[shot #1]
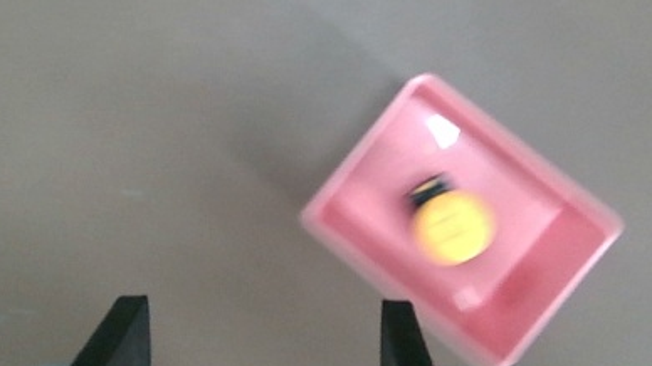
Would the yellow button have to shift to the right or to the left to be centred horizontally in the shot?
left
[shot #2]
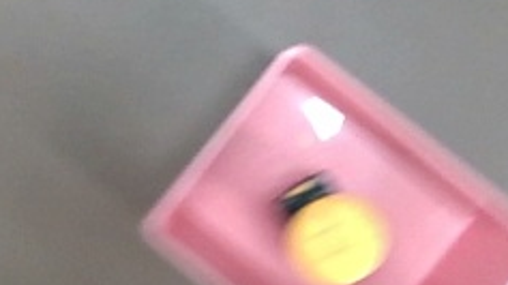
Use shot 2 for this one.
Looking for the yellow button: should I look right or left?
right
